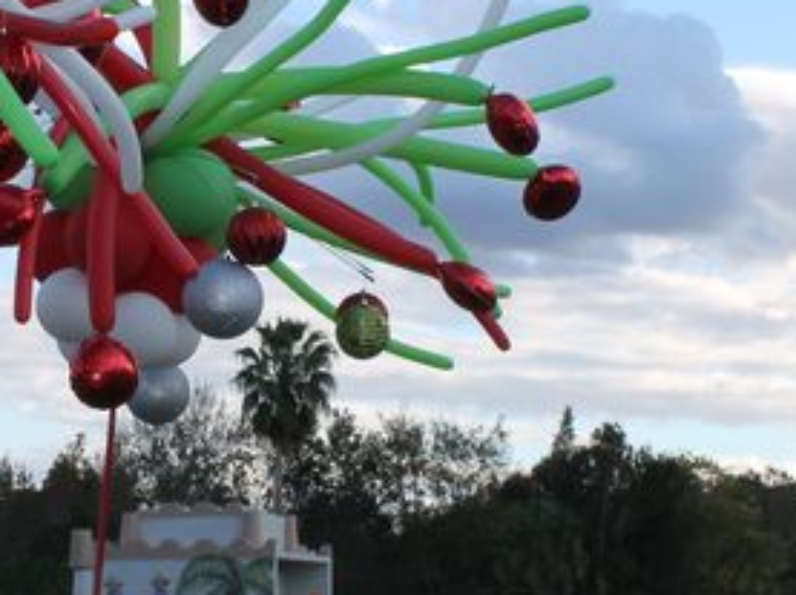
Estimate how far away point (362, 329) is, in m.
9.766
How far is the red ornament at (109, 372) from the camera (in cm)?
784.0
